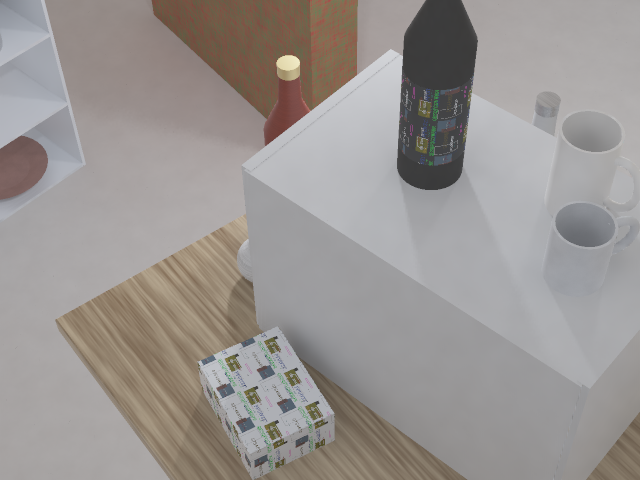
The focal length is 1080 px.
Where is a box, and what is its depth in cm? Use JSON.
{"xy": [266, 402], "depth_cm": 133.1}
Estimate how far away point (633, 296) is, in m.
1.123
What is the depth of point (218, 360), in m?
1.373
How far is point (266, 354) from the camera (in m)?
1.378
